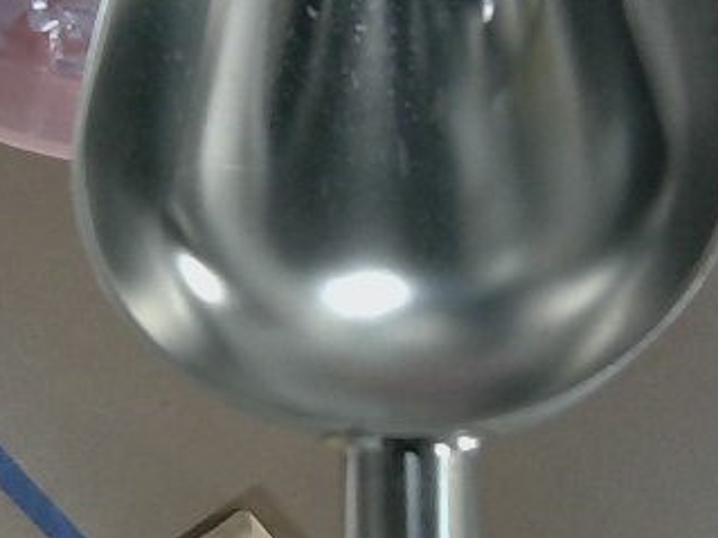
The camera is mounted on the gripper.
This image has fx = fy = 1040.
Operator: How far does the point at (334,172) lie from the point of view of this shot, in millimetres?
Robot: 105
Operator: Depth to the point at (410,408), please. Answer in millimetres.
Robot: 110
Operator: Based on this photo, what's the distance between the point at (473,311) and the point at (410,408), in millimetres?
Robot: 13
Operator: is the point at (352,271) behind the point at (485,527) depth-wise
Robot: No.
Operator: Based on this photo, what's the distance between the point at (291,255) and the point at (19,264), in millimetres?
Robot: 251
